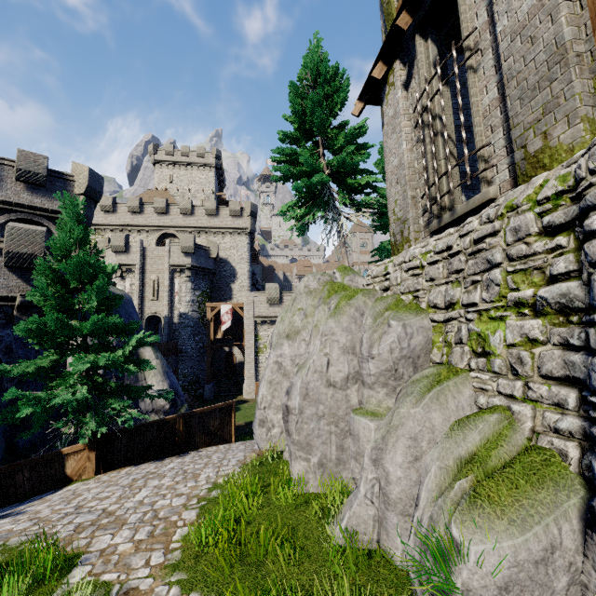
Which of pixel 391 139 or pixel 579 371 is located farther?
pixel 391 139

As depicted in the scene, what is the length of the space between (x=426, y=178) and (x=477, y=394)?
186 inches

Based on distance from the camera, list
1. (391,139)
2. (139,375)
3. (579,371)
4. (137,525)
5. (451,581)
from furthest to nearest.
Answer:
(139,375) > (391,139) > (137,525) > (579,371) > (451,581)

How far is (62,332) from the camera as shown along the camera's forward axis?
10305 mm

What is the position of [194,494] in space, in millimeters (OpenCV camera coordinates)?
(-2213, 4198, 6352)

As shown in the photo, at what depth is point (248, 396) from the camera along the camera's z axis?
2991cm

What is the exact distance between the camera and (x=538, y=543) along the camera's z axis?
2602 millimetres

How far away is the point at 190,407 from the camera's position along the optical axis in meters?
26.8

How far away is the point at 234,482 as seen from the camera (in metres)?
6.65

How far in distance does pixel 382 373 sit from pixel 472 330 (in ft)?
5.60

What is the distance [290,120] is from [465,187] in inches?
391

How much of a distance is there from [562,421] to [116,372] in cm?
1747

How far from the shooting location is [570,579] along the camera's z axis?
253cm

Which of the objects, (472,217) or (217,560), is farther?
(472,217)

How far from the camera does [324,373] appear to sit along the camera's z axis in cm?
651

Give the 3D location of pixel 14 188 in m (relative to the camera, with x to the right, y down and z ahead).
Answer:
(-16.28, -6.28, 17.11)

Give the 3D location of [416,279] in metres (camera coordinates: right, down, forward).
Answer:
(2.62, -0.40, 6.59)

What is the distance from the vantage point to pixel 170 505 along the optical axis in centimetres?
598

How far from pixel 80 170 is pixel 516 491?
24852 mm

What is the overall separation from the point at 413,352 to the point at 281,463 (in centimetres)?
393

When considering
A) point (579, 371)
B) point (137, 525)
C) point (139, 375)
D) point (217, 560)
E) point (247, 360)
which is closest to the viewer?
point (579, 371)

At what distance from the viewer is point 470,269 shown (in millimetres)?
4961

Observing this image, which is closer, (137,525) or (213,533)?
(213,533)
